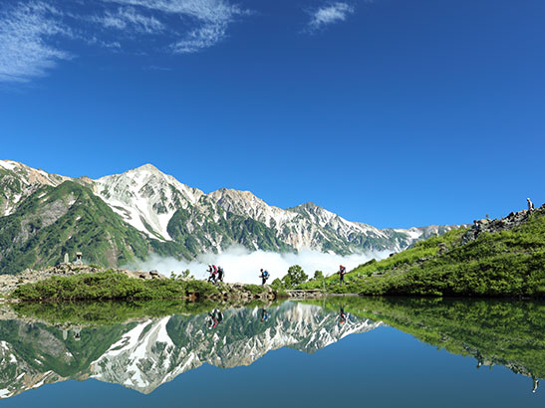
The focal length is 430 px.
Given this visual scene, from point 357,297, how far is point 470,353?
3077 cm

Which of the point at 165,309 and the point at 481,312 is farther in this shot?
the point at 165,309

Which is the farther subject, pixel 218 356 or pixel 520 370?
pixel 218 356

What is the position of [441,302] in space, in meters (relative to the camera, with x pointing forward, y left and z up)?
(35.54, -14.07, -8.15)

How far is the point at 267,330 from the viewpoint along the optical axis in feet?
69.6

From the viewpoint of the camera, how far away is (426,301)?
37171 millimetres

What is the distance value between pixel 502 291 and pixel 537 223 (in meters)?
16.7

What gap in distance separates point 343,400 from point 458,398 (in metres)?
2.65

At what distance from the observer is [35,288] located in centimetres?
3853

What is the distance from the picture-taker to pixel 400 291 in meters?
44.5

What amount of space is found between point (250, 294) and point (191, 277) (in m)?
8.82

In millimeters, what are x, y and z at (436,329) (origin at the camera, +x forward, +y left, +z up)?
(19721, -7578, -5809)

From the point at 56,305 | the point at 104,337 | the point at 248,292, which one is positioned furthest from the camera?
the point at 248,292

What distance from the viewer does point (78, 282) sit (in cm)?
4011

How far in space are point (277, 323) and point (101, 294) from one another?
73.7 feet

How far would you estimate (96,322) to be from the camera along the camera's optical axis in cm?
2393

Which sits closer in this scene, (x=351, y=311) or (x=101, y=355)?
(x=101, y=355)

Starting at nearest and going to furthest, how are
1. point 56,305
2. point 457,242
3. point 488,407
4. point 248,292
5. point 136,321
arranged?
point 488,407 → point 136,321 → point 56,305 → point 248,292 → point 457,242

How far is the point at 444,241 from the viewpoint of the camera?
214ft

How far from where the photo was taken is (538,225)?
48.8 meters

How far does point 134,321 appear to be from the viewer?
2416 cm

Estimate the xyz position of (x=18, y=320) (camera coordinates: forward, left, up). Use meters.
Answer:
(24.99, 14.75, -6.80)

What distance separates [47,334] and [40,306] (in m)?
16.7
